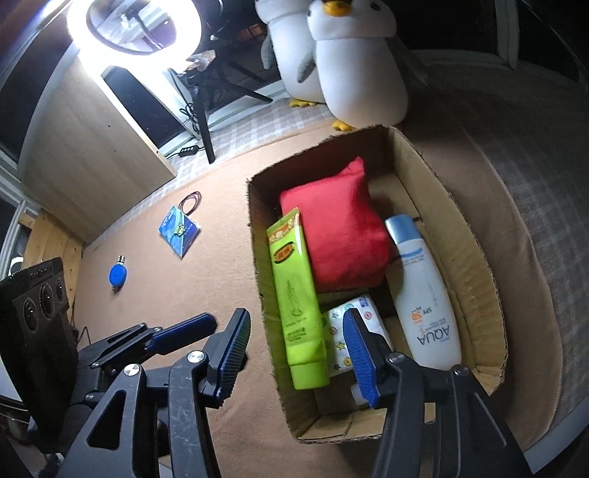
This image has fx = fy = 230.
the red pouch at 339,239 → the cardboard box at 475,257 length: 4.4in.
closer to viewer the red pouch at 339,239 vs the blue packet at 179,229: The red pouch.
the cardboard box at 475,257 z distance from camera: 5.2in.
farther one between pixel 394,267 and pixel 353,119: Pixel 353,119.
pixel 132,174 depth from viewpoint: 16.1in.
